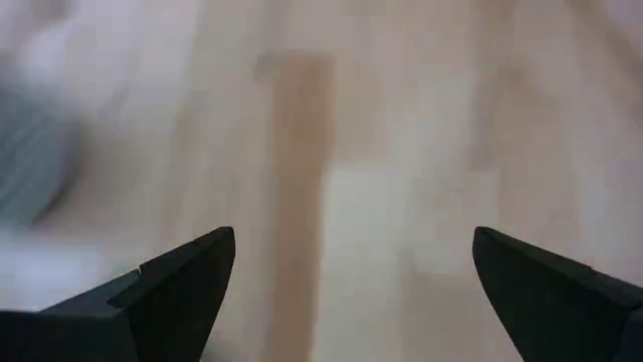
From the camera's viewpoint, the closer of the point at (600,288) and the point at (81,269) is the point at (600,288).
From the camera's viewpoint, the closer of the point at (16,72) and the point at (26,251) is the point at (26,251).
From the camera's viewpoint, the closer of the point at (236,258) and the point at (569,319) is the point at (569,319).
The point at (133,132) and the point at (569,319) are 9.8 inches apart.
